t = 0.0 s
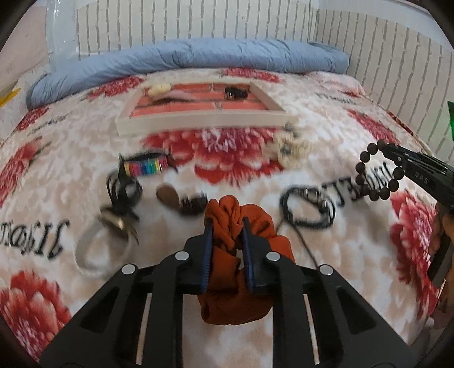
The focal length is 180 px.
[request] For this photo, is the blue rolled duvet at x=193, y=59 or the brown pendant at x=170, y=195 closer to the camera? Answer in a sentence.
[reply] The brown pendant is the nearer one.
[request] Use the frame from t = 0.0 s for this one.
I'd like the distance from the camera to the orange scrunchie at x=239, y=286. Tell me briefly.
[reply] 7.7 centimeters or so.
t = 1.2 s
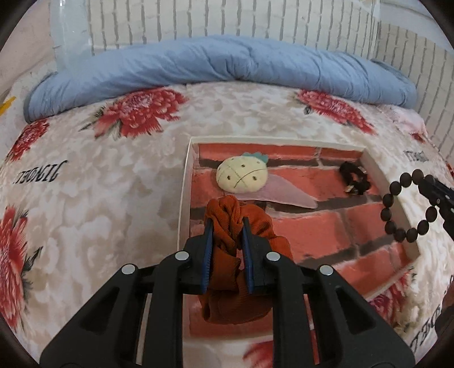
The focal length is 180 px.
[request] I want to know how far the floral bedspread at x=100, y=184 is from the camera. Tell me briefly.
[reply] Depth: 21.4 centimeters.
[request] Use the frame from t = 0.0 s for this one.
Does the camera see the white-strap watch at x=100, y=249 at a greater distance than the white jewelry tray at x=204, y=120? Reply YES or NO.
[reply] NO
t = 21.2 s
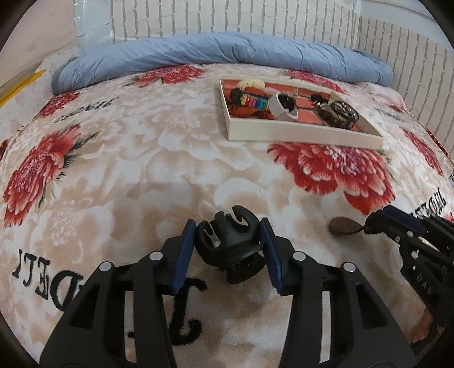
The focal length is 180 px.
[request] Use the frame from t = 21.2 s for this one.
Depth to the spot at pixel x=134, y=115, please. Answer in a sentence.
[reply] I'd say 28.9 centimeters.
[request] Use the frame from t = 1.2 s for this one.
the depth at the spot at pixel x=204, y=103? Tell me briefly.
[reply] About 38.7 centimeters from the camera.
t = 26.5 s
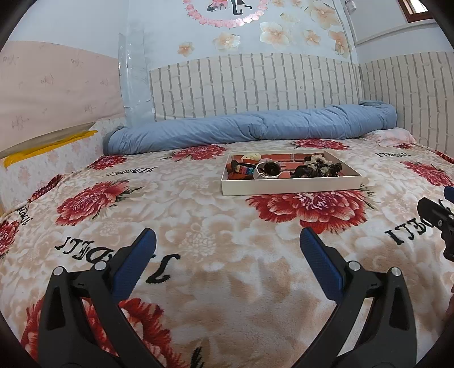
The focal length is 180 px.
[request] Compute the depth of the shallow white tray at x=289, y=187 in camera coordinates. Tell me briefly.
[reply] 34.6 centimeters, roughly.
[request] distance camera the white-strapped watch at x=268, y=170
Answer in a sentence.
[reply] That's 42.3 centimeters.
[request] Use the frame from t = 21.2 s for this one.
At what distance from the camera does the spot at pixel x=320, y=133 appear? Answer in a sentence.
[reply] I'd estimate 23.4 centimeters.
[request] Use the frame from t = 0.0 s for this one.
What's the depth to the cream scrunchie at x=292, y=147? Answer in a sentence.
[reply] It's 26.5 centimeters away.
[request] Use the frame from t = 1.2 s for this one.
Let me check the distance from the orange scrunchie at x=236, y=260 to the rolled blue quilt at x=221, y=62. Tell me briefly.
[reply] 53.7 centimeters or so.
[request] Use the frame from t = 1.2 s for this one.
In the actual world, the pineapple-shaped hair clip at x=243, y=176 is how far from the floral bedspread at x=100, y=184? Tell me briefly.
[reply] Approximately 21.1 centimeters.
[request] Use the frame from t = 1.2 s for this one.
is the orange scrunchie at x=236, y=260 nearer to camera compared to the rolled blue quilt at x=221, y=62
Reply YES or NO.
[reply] YES
